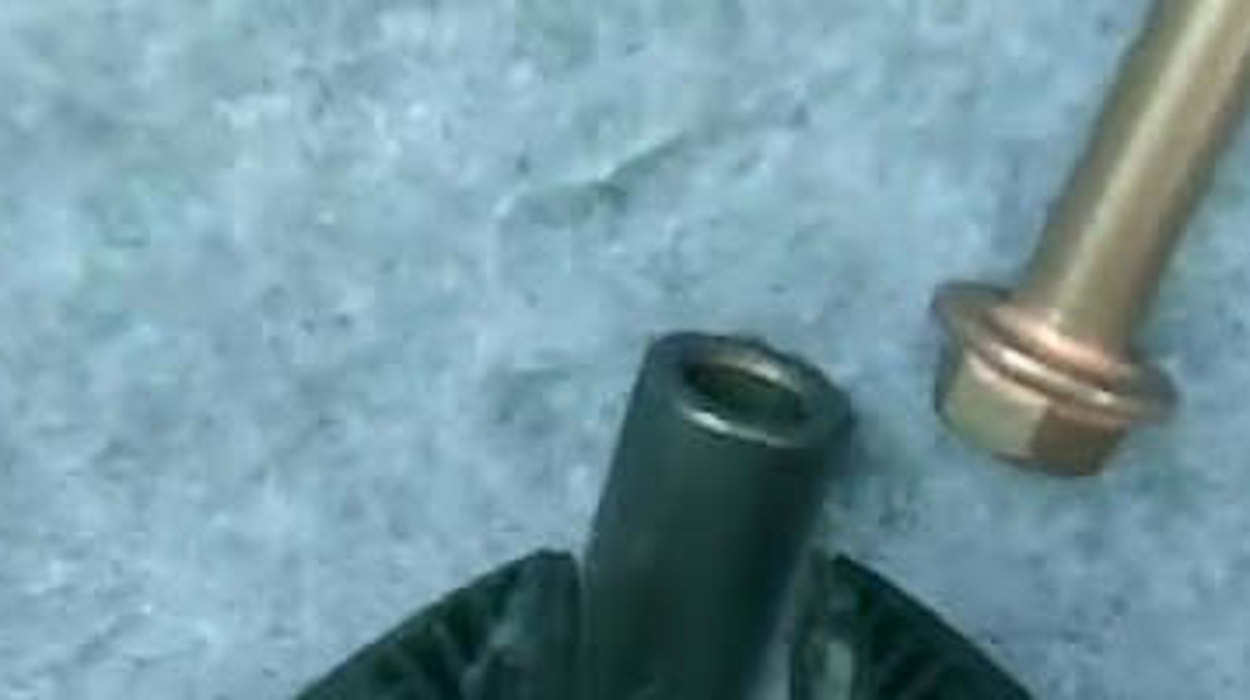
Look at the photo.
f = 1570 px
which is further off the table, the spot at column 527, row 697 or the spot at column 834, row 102 the spot at column 527, row 697
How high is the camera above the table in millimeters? 121 millimetres
